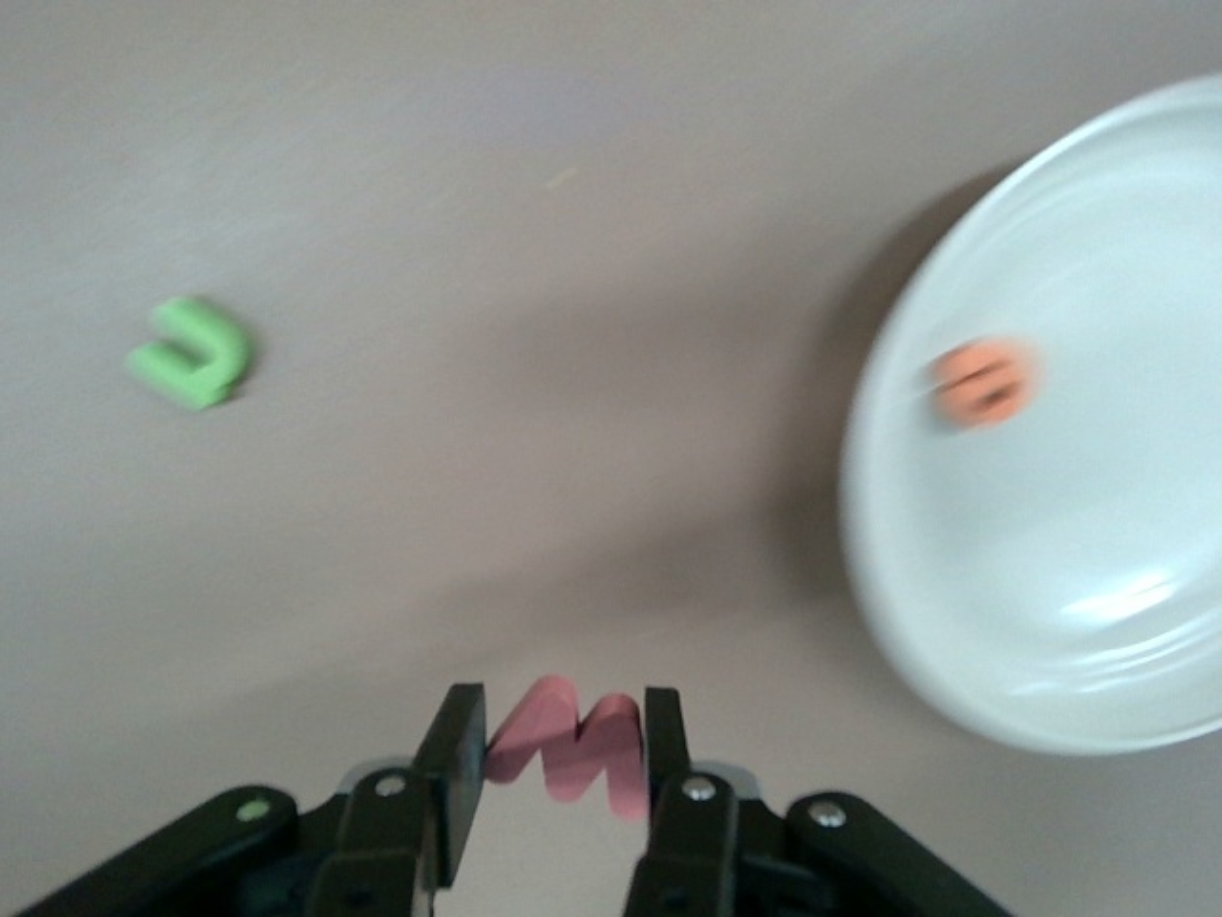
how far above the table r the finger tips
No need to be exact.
7 centimetres.

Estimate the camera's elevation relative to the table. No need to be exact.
22 centimetres.

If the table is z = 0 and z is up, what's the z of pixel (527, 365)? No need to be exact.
0 centimetres.

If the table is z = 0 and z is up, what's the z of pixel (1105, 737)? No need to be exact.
2 centimetres.

